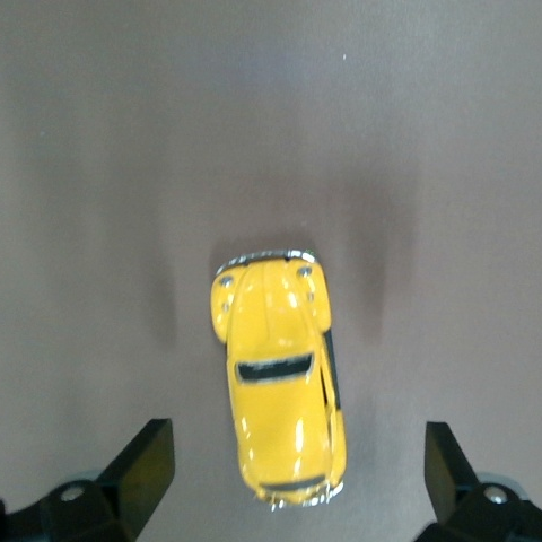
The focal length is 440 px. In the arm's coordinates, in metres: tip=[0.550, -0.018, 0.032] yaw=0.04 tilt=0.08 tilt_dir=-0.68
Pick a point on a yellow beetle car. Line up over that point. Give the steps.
Yellow beetle car: pixel (270, 302)
Where the gripper would land: (303, 430)
Error right in the image ≈ -0.011 m
Error up in the image ≈ 0.048 m
Image right, in the arm's axes = (cos(yaw), sin(yaw)) = (cos(0.04), sin(0.04)) = (0.999, 0.040)
Image up, in the arm's axes = (-sin(yaw), cos(yaw)) = (-0.040, 0.999)
Move = error right × image right + error up × image up = -0.011 × (0.999, 0.040) + 0.048 × (-0.040, 0.999) = (-0.013, 0.048) m
New position = tip + move = (0.550, -0.018) + (-0.013, 0.048) = (0.537, 0.030) m
Length of the move = √((-0.013)² + 0.048²) = 0.050 m
Lined up before the move (within 0.02 m)? 0.050 ≥ 0.02, so no
